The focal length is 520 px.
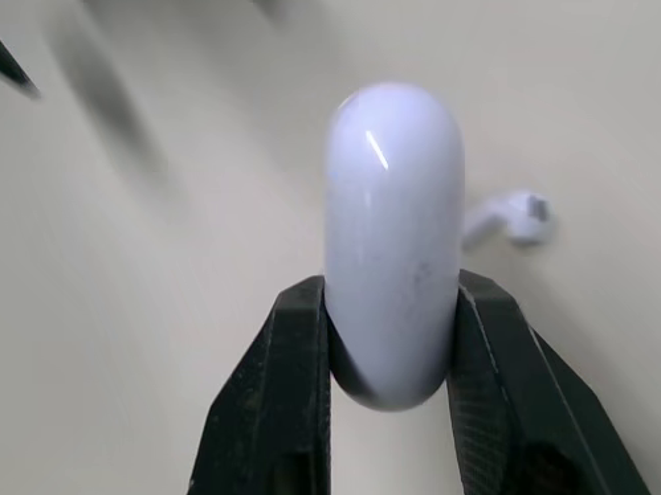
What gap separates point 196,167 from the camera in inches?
7.59

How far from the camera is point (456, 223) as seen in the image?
76mm

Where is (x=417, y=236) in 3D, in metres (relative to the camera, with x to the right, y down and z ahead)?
(0.012, -0.002, 0.071)

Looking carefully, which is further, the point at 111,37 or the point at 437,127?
the point at 111,37

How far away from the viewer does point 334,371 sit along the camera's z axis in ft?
0.265

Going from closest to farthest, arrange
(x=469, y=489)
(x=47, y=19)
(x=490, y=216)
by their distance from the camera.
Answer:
(x=469, y=489) → (x=490, y=216) → (x=47, y=19)

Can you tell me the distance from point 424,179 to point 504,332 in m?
0.024

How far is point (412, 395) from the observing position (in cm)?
7.8

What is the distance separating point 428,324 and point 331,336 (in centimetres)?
1.5

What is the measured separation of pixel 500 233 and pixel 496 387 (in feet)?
0.340

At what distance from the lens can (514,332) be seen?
70mm

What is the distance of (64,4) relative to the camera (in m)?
0.225

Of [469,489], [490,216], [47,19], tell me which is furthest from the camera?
[47,19]

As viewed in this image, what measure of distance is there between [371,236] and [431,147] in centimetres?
1.5

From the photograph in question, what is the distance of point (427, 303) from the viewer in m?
0.074

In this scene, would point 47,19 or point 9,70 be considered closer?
point 9,70

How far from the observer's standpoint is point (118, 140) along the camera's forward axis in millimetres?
204

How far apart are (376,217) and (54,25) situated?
218 mm

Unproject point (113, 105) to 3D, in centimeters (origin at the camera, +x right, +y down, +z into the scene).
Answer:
(-8.7, -5.7, 20.8)

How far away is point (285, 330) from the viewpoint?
0.072 m

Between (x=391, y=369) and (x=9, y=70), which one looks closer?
(x=391, y=369)

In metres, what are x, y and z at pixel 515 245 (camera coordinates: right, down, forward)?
(0.057, -0.001, 0.158)
